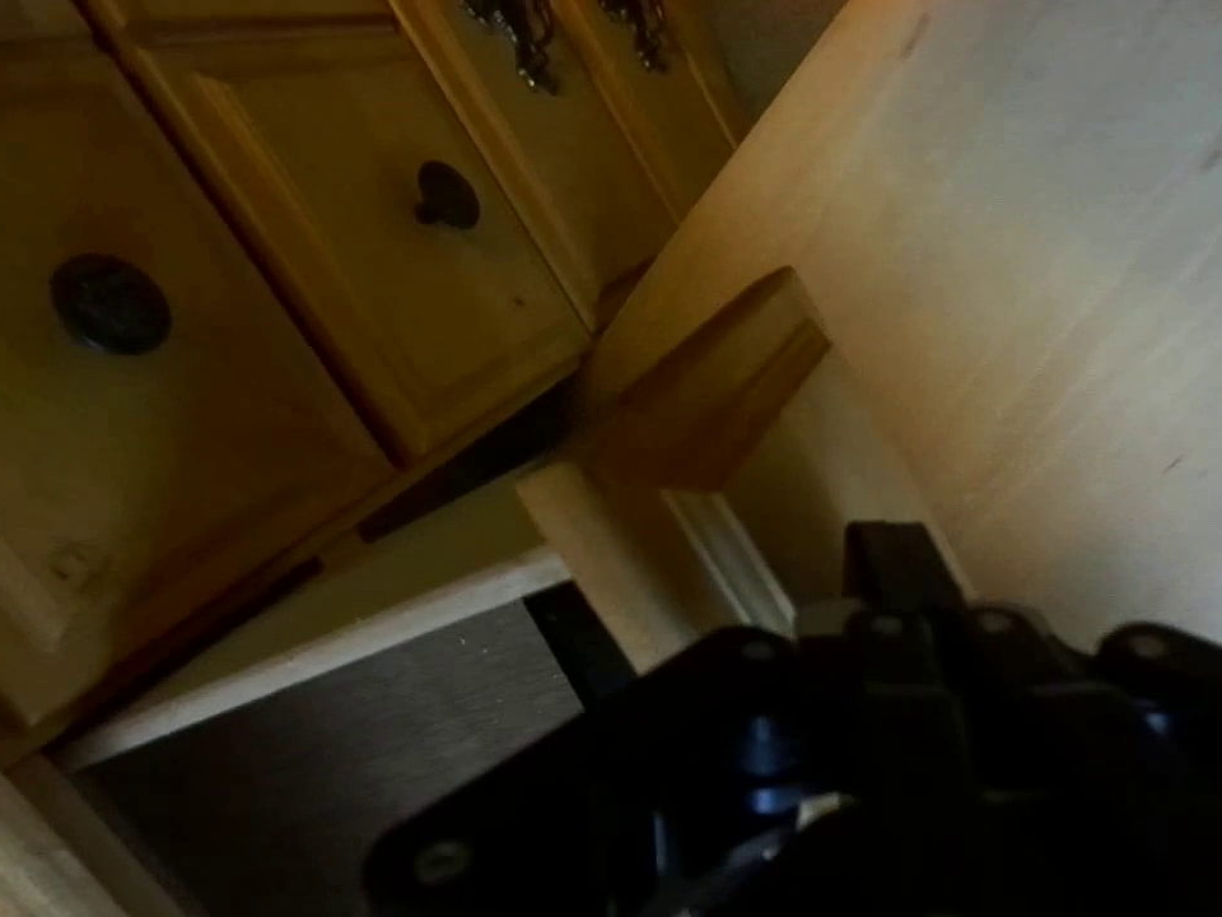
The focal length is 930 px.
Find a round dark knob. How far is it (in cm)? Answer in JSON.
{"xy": [111, 303], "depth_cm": 26.4}
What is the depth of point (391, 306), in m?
0.37
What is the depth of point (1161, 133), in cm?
36.6
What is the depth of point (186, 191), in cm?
32.1
